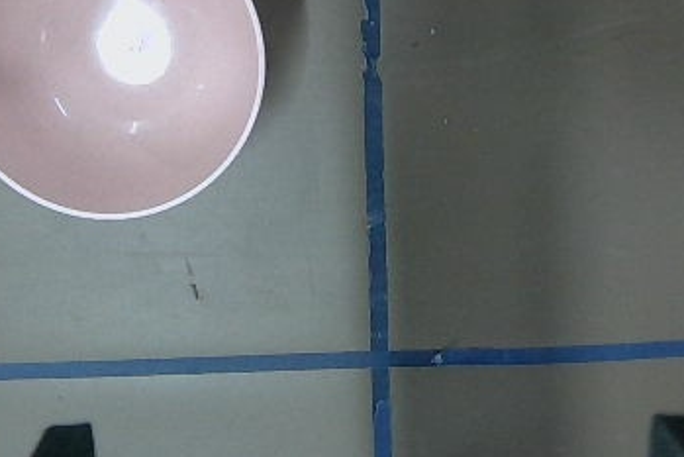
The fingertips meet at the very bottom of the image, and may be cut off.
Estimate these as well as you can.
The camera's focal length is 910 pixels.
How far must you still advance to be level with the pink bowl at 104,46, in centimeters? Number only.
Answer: 32.7
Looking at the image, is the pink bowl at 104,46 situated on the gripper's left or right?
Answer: left
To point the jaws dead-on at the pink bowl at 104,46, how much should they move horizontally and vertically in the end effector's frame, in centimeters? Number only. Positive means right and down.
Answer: (-11.3, -6.2)
